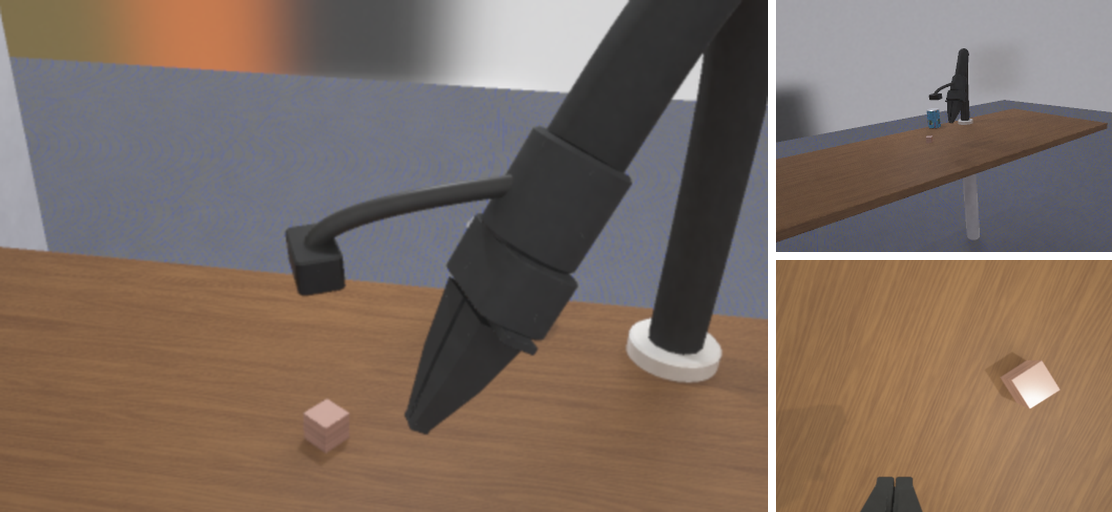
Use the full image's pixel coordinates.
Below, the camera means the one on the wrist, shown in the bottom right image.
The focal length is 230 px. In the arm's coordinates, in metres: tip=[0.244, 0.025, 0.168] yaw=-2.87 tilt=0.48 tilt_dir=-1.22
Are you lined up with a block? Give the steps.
Block: pixel (1030, 383)
Where the gripper would land: (908, 431)
Offset right in the picture ≈ 0.098 m
Offset up in the picture ≈ 0.049 m
Picture right, in the arm's axes = (cos(yaw), sin(yaw)) = (cos(-2.87), sin(-2.87)) = (-0.963, -0.268)
Picture up, in the arm's axes = (-sin(yaw), cos(yaw)) = (0.268, -0.963)
Move = offset right × picture right + offset up × picture up = 0.098 × (-0.963, -0.268) + 0.049 × (0.268, -0.963) = (-0.081, -0.073) m
Goal = tip + move = (0.244, 0.025) + (-0.081, -0.073) = (0.163, -0.048) m
Length of the move = √((-0.081)² + (-0.073)²) = 0.109 m
Lined up (within 0.02 m)? 0.109 ≥ 0.02, so no
